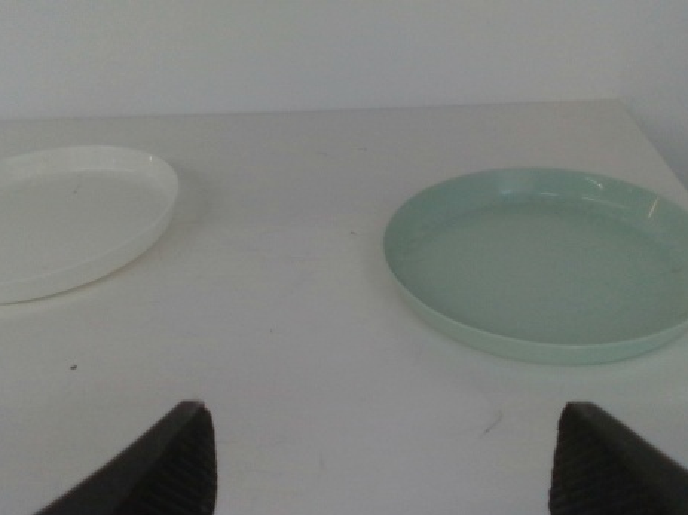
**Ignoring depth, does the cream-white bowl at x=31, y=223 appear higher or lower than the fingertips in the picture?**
In the picture, the cream-white bowl at x=31, y=223 appears higher than the fingertips.

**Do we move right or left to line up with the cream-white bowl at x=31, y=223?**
left

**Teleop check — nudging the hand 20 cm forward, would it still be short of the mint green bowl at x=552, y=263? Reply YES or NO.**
YES.

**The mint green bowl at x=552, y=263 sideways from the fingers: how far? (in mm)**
112 mm to the right, approximately.

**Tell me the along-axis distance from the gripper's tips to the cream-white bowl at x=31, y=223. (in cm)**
Around 35.1 cm to go.

